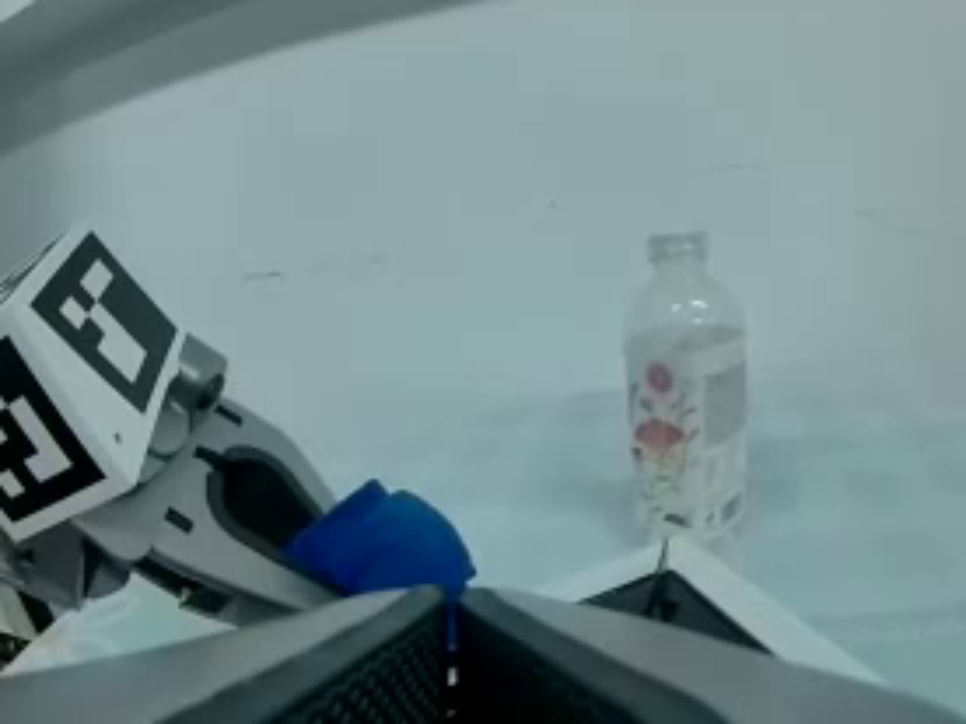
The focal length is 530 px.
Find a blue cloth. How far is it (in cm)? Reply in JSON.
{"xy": [379, 536], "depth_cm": 21.1}
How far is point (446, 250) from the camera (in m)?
0.741
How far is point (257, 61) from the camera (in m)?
0.728
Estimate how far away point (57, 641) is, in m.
0.316
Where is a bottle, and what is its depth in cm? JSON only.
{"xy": [684, 334], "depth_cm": 32.3}
